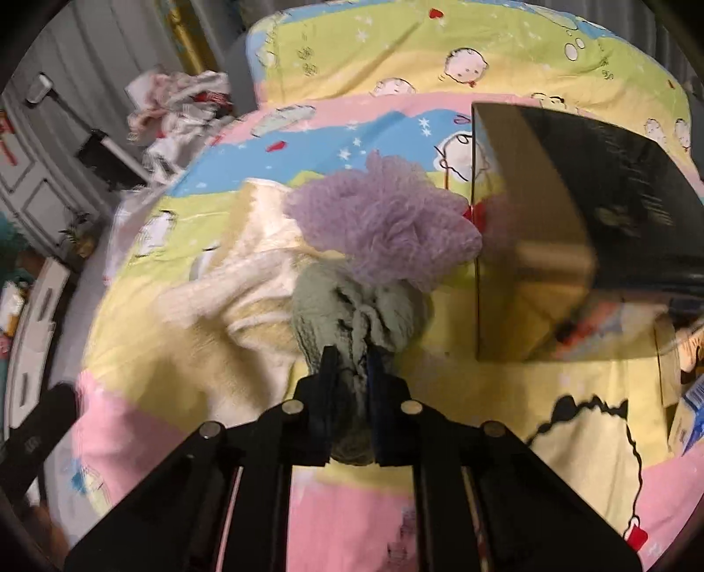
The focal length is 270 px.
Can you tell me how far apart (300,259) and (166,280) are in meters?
0.162

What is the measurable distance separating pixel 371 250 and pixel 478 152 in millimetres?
83

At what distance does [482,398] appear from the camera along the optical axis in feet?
0.398

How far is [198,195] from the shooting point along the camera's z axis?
0.280m

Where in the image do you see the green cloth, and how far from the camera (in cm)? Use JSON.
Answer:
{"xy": [356, 303], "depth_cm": 12.0}

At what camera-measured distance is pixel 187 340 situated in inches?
4.98

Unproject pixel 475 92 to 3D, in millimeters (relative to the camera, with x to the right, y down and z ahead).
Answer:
(190, -305, 308)

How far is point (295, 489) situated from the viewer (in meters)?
0.115

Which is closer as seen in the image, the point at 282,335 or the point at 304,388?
the point at 304,388

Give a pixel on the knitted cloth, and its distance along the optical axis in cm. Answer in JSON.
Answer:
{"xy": [229, 281], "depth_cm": 14.2}

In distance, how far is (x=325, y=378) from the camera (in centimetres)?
9.3

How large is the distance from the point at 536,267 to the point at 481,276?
0.080 metres

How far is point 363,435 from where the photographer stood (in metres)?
0.095

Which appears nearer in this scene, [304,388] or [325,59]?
[304,388]

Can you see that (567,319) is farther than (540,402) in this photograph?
No

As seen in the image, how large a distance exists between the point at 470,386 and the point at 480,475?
7.5cm

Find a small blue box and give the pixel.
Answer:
(691,414)

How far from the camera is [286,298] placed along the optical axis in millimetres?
153

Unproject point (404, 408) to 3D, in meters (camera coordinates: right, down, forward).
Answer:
(0.016, 0.037, 0.077)

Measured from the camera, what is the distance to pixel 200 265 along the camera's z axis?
0.213m
